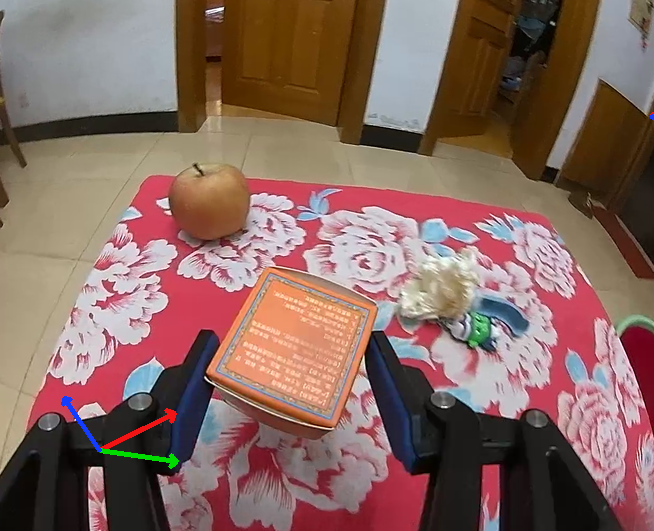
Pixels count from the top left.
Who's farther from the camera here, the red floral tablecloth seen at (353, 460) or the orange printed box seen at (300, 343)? The red floral tablecloth.
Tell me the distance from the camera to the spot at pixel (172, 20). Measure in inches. About 43.7 in.
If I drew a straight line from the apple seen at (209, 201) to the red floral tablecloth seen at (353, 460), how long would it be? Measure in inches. About 8.3 in.
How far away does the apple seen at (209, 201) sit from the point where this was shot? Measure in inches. About 9.5 in.
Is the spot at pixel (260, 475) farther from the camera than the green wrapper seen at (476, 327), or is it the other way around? The green wrapper seen at (476, 327).
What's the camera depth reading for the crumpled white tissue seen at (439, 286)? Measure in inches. About 8.9 in.
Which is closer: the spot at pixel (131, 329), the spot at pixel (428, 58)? The spot at pixel (131, 329).
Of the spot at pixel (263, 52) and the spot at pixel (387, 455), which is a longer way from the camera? The spot at pixel (263, 52).
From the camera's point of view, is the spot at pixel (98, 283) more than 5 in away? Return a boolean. True
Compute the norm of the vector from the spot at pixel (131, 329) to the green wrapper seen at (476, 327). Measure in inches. About 10.1 in.
